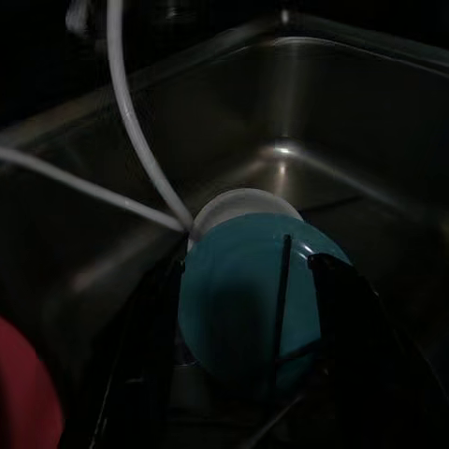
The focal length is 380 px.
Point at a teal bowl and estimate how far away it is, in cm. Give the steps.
Position in the image: (247, 304)
Endpoints: (195, 357), (315, 229)
Size in pixels = √((315 - 195)² + (357 - 229)²) = 175 px
Physical size ≈ 19.2 cm
Distance from the camera = focal length · physical size / size in pixels = 380 · 19.2 / 175 = 41.7 cm
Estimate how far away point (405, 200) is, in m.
0.514
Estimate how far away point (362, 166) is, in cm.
55.3
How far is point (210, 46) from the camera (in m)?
0.452
